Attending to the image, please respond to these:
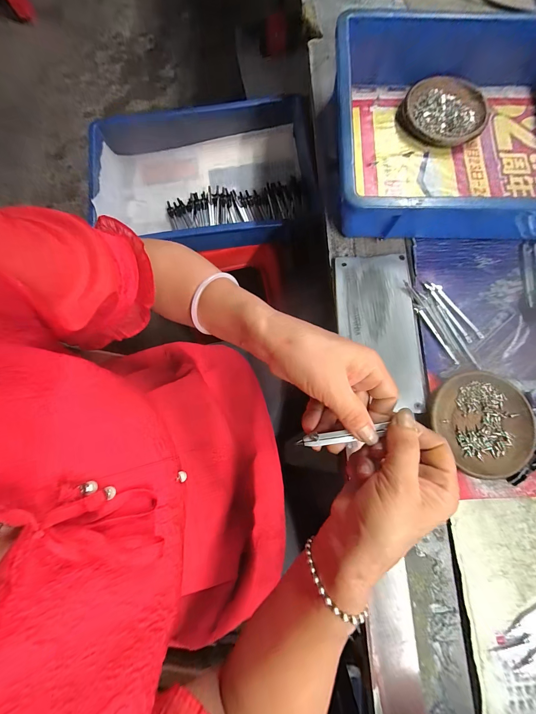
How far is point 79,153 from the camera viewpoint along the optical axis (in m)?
1.11

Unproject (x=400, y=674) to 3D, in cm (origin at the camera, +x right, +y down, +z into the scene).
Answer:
(13.1, 31.3, 26.5)

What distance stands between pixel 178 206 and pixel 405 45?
429 millimetres

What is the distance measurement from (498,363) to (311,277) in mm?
406

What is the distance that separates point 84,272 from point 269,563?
41.0 centimetres

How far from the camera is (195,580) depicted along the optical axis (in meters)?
0.29

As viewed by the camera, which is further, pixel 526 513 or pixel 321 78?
pixel 321 78

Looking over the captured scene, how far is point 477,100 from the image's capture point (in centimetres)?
38.5

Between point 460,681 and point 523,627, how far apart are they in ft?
0.27

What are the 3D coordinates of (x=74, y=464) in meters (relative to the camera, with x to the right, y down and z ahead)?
(-0.145, 0.081, 0.202)

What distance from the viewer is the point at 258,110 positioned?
0.53 meters

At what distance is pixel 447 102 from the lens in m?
0.38

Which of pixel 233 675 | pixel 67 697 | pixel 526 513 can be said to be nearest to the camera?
pixel 67 697

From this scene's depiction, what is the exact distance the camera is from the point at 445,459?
210mm

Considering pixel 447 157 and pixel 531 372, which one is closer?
pixel 531 372

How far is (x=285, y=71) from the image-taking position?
1.14 m

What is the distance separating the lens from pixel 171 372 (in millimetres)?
372

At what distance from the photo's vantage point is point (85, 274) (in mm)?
227

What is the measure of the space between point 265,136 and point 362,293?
1.564 feet

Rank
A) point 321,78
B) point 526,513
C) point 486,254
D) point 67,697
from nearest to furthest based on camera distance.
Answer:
point 67,697
point 526,513
point 486,254
point 321,78

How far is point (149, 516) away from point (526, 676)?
15.55 inches

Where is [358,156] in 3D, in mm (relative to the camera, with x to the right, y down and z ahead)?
(129, -285, 382)

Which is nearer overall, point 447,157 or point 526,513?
point 526,513
